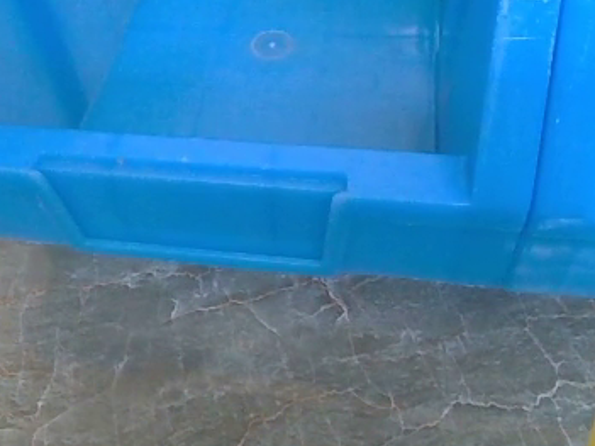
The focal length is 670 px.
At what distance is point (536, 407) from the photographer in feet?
0.58

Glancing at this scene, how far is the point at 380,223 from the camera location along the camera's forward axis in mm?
153

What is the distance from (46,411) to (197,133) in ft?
0.34

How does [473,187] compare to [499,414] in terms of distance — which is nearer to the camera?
[473,187]

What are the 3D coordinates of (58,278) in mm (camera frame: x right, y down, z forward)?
(-74, 17, 202)

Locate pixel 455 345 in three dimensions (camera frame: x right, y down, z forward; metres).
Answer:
(0.042, 0.033, 0.186)

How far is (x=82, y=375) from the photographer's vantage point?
184 mm

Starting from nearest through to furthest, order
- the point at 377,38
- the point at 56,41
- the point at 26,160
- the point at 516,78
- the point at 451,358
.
1. the point at 516,78
2. the point at 26,160
3. the point at 451,358
4. the point at 56,41
5. the point at 377,38

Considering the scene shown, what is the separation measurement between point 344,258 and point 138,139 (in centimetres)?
5.8

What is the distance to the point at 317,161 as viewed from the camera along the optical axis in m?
0.15

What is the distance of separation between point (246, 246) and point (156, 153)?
3.4cm

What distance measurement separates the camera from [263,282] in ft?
0.66

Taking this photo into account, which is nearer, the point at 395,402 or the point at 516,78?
the point at 516,78

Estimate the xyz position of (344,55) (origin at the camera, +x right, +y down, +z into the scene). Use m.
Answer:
(0.018, -0.064, 0.254)

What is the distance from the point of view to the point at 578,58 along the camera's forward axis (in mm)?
130

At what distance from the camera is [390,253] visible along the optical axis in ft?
0.54

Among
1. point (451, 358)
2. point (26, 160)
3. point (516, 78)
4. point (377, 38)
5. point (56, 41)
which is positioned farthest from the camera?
point (377, 38)

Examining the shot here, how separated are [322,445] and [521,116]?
0.09m

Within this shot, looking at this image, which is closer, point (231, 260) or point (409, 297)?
point (231, 260)

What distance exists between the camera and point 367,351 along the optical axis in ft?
0.61

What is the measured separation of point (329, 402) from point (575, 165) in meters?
0.09

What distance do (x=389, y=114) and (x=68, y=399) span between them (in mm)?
139

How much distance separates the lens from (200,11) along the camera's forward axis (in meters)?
0.28
